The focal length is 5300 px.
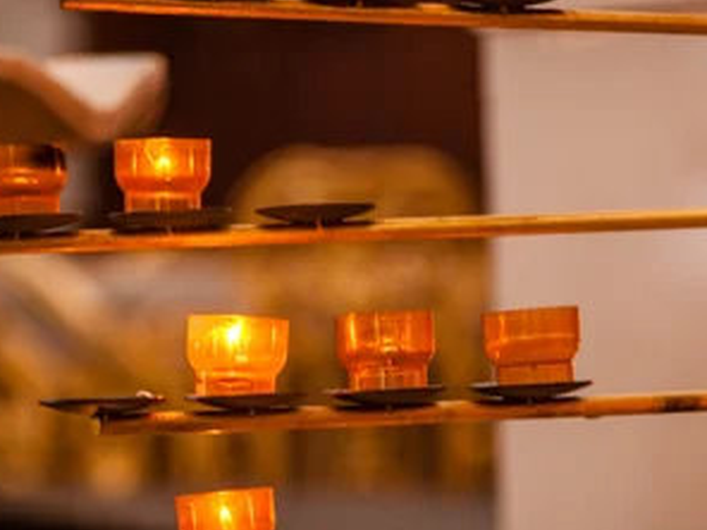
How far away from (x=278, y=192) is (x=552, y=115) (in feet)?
13.3

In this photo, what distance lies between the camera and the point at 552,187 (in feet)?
21.6

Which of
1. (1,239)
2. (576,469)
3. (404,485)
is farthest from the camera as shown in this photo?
(404,485)

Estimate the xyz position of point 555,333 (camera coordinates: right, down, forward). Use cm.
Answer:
(16, 6, 430)

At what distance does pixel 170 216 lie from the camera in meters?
4.11

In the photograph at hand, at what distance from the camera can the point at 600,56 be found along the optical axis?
6528 millimetres

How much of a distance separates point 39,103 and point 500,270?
149 centimetres

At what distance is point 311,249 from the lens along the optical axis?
10.3 m

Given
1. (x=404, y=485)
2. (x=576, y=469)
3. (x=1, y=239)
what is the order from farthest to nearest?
1. (x=404, y=485)
2. (x=576, y=469)
3. (x=1, y=239)

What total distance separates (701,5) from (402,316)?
2049mm

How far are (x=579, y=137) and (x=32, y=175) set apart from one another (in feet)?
8.12

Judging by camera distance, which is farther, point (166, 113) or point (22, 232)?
point (166, 113)

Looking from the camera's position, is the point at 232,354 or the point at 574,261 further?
the point at 574,261

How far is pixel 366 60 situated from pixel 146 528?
8.85 feet

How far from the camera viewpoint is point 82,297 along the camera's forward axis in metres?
10.5

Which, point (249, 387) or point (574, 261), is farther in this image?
point (574, 261)

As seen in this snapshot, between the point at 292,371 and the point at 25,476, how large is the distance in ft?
1.94

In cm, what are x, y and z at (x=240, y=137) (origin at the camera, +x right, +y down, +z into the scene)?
(-25, -28, 1162)

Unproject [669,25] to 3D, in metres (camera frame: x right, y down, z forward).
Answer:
(0.26, -0.19, 4.29)

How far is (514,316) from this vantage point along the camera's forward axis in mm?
4300

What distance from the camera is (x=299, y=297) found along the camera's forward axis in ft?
33.9

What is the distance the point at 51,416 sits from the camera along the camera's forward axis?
10268mm

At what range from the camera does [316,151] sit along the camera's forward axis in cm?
1081
